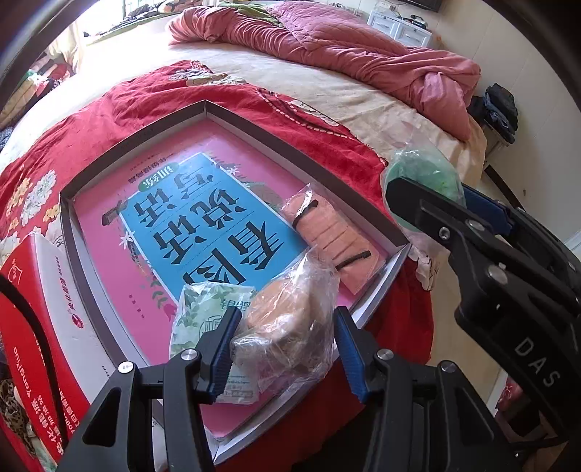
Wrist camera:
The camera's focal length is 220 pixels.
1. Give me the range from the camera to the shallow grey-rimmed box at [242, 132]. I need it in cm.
23.2 centimetres from the camera.
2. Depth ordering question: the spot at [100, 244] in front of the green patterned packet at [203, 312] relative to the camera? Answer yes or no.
no
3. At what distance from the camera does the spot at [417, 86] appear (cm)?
I'd say 36.9 centimetres.
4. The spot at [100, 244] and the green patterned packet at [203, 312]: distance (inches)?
5.7 inches
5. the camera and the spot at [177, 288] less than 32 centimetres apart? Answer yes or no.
yes
